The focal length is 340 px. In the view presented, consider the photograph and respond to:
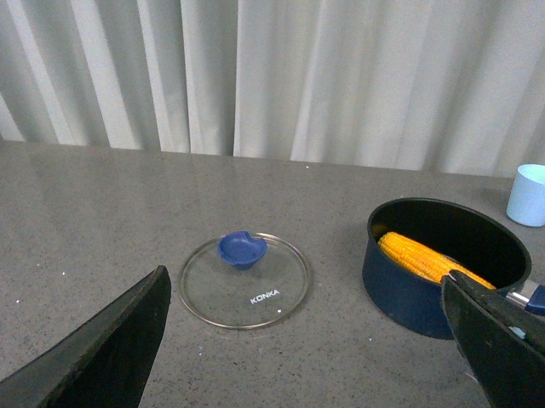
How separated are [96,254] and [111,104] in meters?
0.406

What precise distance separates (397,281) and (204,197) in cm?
38.0

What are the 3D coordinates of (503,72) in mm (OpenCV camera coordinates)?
(409, -242, 594)

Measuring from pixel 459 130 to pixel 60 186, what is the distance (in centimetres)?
79.8

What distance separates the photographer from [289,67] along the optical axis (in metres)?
0.669

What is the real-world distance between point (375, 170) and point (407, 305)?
418 mm

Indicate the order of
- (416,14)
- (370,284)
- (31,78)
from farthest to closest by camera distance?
(31,78), (416,14), (370,284)

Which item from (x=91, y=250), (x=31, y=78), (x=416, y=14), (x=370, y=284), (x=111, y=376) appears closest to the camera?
(x=111, y=376)

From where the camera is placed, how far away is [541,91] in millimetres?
615

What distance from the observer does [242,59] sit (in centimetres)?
64.1

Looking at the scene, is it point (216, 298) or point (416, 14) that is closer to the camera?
point (216, 298)

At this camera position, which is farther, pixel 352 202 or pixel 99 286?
pixel 352 202

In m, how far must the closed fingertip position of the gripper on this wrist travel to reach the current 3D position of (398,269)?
0.277

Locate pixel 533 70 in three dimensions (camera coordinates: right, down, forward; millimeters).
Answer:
(459, -243, 591)

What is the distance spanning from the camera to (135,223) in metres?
0.551

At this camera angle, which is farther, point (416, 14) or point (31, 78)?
point (31, 78)

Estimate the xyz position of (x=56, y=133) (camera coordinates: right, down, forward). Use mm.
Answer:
(-527, -185, 823)

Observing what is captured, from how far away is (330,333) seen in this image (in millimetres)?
372

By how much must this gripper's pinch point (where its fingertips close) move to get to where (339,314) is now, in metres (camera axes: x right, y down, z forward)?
(0.070, 0.102, 0.294)

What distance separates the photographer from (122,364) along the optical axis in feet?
0.246

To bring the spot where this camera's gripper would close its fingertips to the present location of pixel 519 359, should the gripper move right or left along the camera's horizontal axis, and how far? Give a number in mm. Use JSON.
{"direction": "right", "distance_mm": 44}

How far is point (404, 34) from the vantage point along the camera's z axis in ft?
1.898

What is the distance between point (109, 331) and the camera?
0.071m

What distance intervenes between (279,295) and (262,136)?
1.359 feet

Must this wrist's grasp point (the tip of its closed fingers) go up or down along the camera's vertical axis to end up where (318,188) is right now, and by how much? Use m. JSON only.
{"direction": "up", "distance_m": 0.062}

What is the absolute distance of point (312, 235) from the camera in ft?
1.718

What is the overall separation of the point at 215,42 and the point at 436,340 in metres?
0.612
